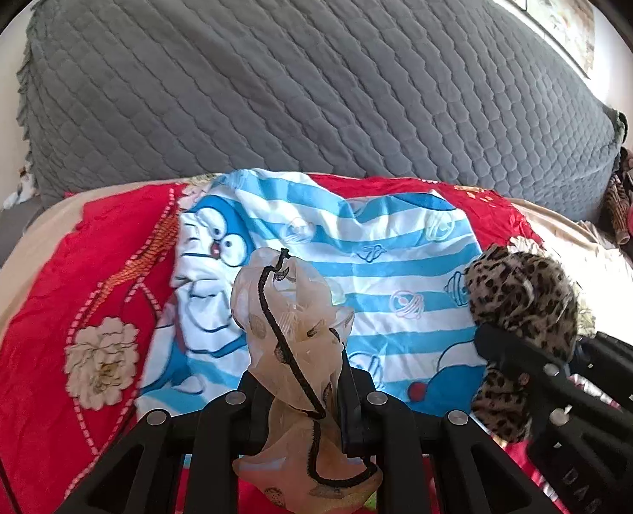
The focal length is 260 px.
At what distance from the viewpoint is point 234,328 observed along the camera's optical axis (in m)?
0.220

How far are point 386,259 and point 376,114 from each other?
32.6 cm

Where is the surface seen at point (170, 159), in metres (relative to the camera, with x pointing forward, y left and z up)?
(0.427, 0.276, 0.193)

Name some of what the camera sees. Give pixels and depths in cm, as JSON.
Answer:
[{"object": "sheer beige pouch", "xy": [290, 324], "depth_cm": 8.3}, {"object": "striped cartoon cloth", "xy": [377, 260], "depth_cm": 28.3}, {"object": "leopard-print cloth", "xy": [523, 294], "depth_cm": 9.0}, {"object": "red floral bedspread", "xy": [113, 286], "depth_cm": 21.7}, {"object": "blue-striped cartoon cloth", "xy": [356, 277], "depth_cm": 27.1}]

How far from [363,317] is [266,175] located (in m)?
0.162

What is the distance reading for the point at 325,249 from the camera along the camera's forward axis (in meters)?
0.279

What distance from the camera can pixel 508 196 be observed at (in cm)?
58.4

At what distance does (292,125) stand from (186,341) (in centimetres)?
40.6

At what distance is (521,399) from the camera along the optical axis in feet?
0.234

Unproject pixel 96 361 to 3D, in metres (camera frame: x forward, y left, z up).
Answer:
(0.160, 0.197, -0.088)

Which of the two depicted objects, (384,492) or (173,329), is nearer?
(384,492)

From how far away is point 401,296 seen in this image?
258 mm

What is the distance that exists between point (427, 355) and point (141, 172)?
55.9 cm

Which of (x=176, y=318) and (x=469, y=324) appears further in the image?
(x=469, y=324)

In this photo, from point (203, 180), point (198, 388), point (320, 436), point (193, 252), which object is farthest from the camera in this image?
point (203, 180)

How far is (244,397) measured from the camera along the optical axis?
0.073m

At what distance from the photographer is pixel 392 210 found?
0.847 feet

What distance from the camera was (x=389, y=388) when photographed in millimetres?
186
